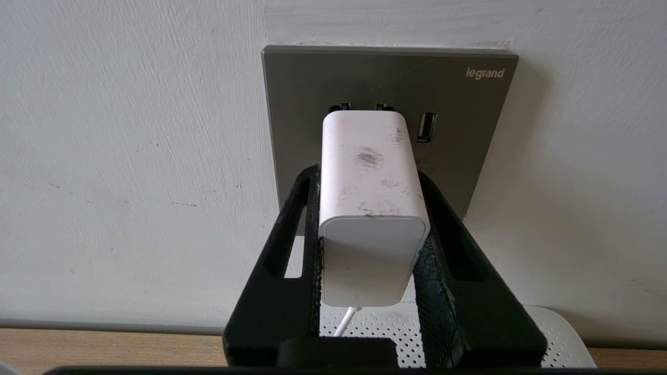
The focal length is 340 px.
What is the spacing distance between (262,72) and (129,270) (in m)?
0.17

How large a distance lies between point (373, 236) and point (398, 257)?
0.01 meters

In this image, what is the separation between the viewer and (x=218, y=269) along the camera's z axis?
8.60 inches

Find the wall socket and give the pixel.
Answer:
(484, 130)

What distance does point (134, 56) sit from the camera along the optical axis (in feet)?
0.45

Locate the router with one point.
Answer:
(553, 333)

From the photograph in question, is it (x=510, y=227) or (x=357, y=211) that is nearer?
(x=357, y=211)

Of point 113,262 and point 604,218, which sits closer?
point 604,218

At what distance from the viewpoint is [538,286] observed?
0.21m

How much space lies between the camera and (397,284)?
0.381 feet

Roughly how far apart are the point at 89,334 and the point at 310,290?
0.923 feet

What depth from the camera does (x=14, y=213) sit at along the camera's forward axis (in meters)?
0.20

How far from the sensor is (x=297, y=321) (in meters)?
0.07

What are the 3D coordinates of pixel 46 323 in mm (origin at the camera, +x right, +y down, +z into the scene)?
(-241, 110, 281)

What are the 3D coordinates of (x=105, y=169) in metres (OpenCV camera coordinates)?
(-0.119, -0.012, 0.174)

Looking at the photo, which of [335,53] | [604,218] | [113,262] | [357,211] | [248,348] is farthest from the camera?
[113,262]

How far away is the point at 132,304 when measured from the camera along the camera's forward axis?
25.3cm

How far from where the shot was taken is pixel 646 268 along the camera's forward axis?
0.19 metres

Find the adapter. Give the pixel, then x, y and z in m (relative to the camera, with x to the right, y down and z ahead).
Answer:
[370,208], at (0.010, 0.004, 0.094)

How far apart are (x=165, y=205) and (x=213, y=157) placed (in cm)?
4.8
